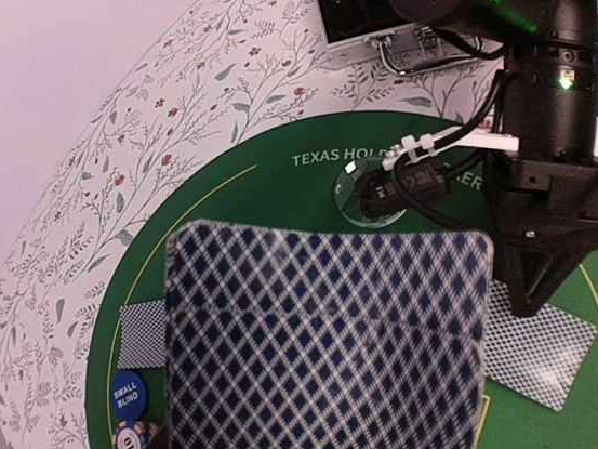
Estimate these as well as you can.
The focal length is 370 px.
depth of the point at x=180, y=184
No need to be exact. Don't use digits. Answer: thirty-seven centimetres
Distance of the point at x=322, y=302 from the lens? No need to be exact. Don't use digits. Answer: six centimetres
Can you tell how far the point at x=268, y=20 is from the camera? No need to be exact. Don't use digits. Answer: forty-four centimetres
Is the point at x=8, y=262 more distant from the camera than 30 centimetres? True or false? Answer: true
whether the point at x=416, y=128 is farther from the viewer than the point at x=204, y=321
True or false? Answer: true
